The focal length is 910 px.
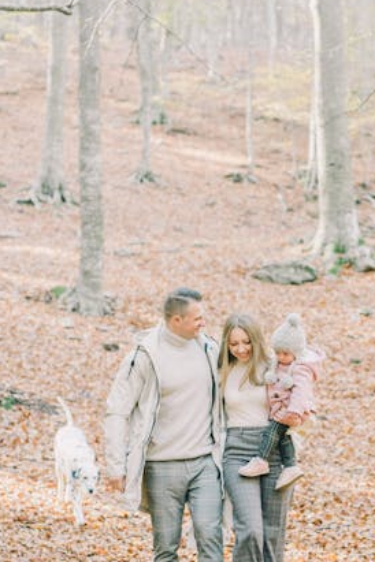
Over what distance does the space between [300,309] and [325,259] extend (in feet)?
7.06

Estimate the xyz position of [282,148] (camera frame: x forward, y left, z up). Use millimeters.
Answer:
(29897, -3096, 4295)

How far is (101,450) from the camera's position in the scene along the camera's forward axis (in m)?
9.85

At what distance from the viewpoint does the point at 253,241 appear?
66.1 feet

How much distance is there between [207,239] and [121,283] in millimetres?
4471

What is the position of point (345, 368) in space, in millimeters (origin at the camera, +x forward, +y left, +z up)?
(12460, -2179, -1206)

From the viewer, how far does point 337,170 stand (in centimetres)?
1637

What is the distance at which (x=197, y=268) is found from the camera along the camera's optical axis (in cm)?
1710

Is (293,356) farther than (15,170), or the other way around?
(15,170)

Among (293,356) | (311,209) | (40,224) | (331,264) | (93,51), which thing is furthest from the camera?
(311,209)

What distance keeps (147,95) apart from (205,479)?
66.5 feet

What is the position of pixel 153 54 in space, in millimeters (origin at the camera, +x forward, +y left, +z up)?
(29296, 1034, 7102)

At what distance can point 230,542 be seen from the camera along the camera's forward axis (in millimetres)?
7549

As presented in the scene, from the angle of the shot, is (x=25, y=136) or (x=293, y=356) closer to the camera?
(x=293, y=356)

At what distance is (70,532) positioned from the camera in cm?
749

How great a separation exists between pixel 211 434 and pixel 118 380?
637 millimetres

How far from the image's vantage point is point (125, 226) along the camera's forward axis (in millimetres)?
20989

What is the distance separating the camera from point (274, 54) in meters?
40.4

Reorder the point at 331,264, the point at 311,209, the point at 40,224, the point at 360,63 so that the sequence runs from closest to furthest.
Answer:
the point at 331,264 → the point at 40,224 → the point at 311,209 → the point at 360,63

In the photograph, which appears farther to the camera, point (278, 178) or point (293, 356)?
point (278, 178)

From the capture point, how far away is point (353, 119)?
76.2 ft

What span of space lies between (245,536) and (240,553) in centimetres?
11

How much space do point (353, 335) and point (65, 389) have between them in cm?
461
